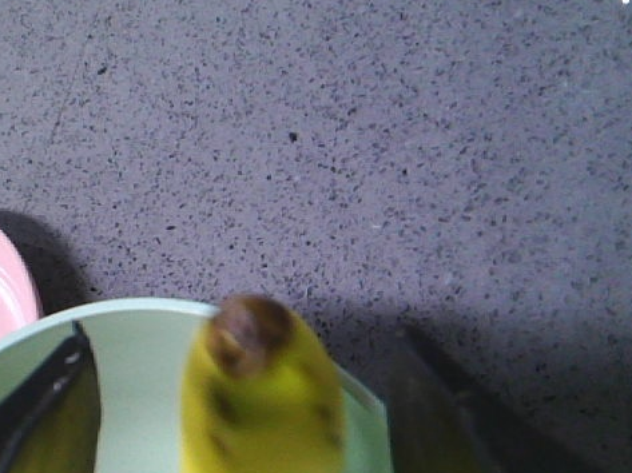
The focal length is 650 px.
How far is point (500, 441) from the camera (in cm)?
7.6
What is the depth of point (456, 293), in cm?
24.0
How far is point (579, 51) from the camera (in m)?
0.261
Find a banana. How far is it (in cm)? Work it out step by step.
Position in the image: (261, 394)
Endpoints: (181, 412), (342, 424)
Apparent size = sqrt((342 - 181)^2 + (424 - 412)^2) = 161 px
Physical size ≈ 3.4 cm
Distance = focal length * physical size / apparent size = 650 * 3.4 / 161 = 13.7 cm
